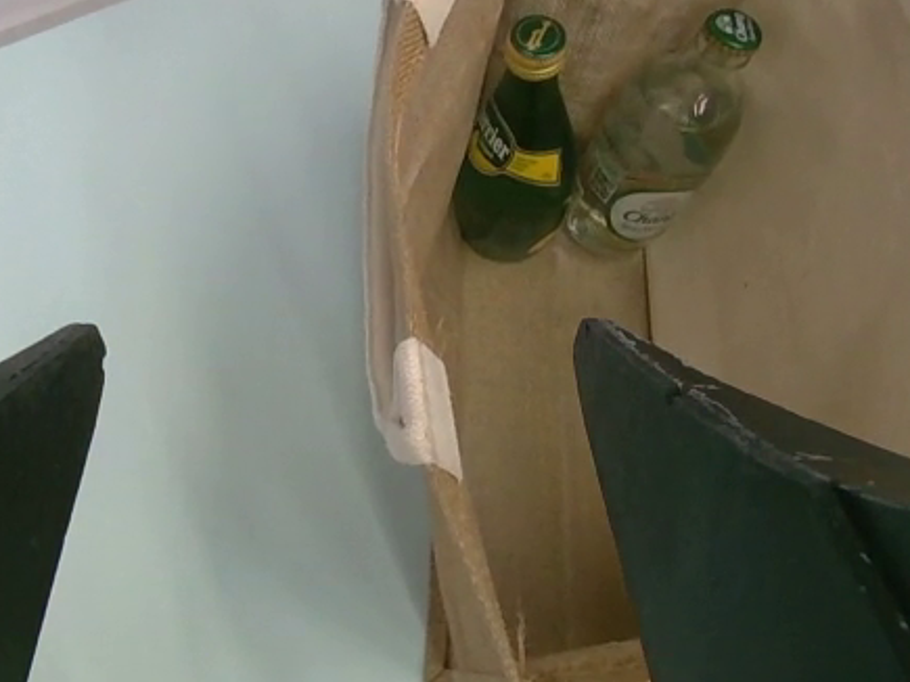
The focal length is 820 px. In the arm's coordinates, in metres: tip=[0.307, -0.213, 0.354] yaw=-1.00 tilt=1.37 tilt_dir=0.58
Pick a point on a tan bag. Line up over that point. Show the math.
Tan bag: at (829, 277)
Spot straight below the gripper: (383, 562)
Gap right in the picture ≈ 0.212 m
Gap up in the picture ≈ 0.105 m
Picture right, in the arm's axes = (cos(yaw), sin(yaw)) = (cos(-1.00), sin(-1.00)) = (0.540, -0.841)
Picture up, in the arm's axes = (-sin(yaw), cos(yaw)) = (0.841, 0.540)
Move = gap right · picture right + gap up · picture up = 0.212 · (0.540, -0.841) + 0.105 · (0.841, 0.540) = (0.203, -0.122) m
Target = tip + move = (0.307, -0.213) + (0.203, -0.122) = (0.510, -0.335) m
Distance to move = √(0.203² + (-0.122)²) = 0.237 m
Lined up before moving (within 0.02 m)? 0.237 ≥ 0.02, so no
